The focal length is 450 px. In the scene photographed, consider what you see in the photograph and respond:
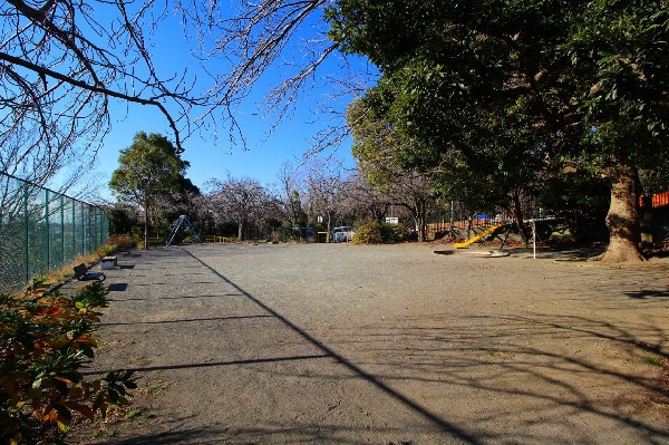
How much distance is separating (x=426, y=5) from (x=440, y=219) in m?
31.8

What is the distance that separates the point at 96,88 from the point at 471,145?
237 inches

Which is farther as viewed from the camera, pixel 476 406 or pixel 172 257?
pixel 172 257

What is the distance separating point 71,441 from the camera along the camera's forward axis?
302 centimetres

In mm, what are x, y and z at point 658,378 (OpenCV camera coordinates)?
(2994, 1443, 4137)

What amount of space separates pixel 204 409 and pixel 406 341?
2662 millimetres

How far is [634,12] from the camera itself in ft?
13.4

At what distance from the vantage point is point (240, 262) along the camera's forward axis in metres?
16.9

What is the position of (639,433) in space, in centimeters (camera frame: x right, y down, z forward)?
(214, 148, 315)

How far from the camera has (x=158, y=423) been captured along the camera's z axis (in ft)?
10.9

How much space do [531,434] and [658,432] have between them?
0.92 meters

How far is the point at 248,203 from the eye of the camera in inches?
1633

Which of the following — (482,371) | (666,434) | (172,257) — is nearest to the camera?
(666,434)

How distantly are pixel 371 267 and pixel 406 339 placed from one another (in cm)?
914

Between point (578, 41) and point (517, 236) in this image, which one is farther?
point (517, 236)

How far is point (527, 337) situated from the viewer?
5508 mm

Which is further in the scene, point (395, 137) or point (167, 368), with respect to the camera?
point (395, 137)

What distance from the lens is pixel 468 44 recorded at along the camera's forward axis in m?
5.62

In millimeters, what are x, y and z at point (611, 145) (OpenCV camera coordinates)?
(4513, -1253, 7289)

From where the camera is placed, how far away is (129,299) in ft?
28.1

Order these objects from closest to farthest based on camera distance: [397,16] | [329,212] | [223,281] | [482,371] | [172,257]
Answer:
[482,371] < [397,16] < [223,281] < [172,257] < [329,212]

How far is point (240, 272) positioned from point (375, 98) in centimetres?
810

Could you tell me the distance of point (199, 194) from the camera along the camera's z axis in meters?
44.2
